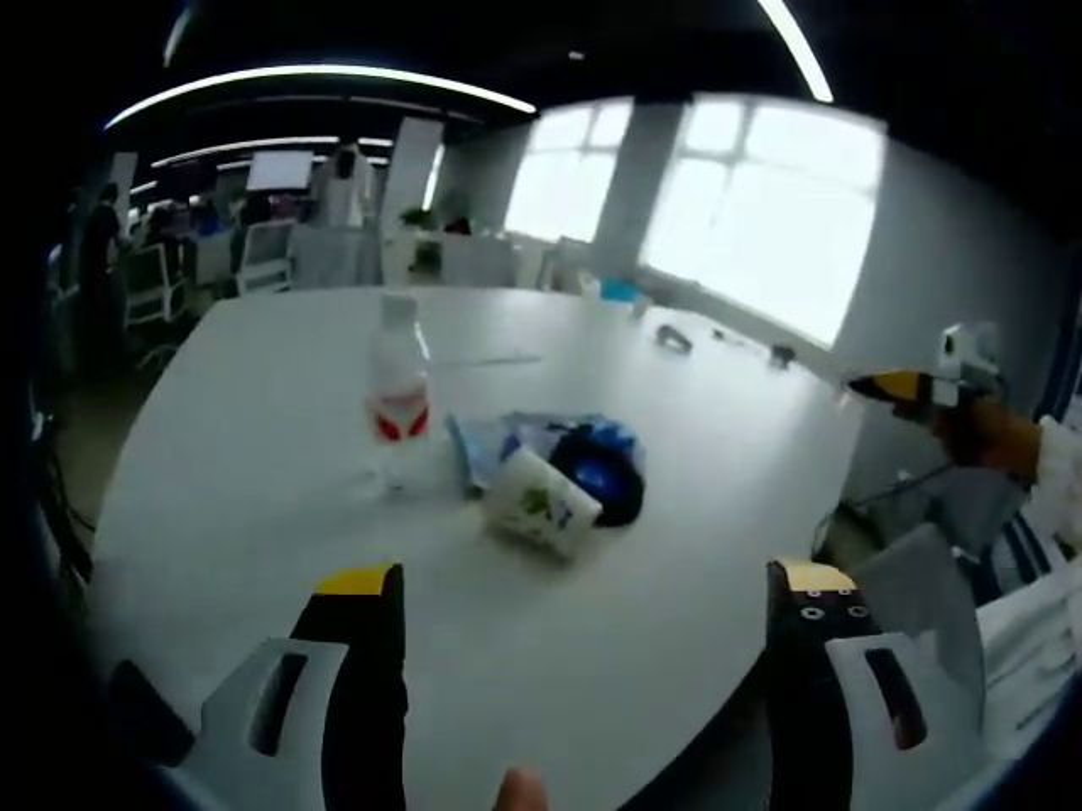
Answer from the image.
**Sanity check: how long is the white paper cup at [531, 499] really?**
8.4 centimeters

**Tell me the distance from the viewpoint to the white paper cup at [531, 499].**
27.1 centimeters

